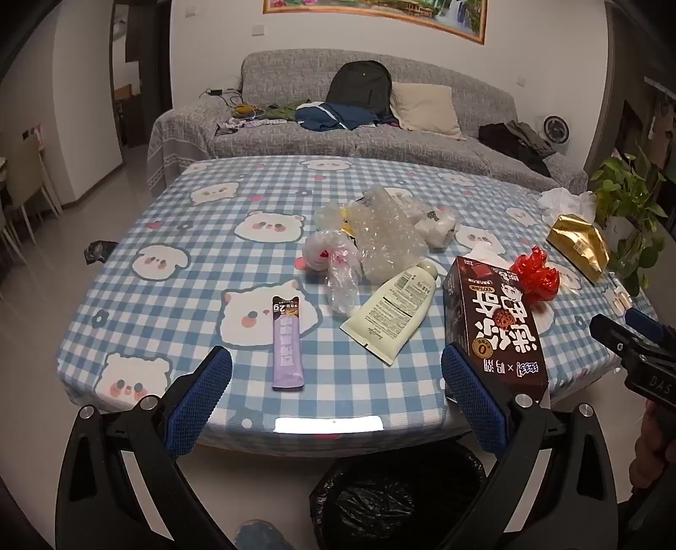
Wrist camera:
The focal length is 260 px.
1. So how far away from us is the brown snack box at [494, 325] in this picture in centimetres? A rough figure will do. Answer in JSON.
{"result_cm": 21}
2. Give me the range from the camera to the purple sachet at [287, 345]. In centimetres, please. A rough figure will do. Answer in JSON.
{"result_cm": 22}
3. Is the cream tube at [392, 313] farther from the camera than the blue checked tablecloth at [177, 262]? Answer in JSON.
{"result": false}
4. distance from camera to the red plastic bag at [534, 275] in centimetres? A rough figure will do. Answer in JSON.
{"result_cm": 26}
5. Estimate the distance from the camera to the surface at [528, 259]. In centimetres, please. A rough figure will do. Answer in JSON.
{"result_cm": 27}
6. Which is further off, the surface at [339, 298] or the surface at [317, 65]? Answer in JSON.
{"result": "surface at [317, 65]"}
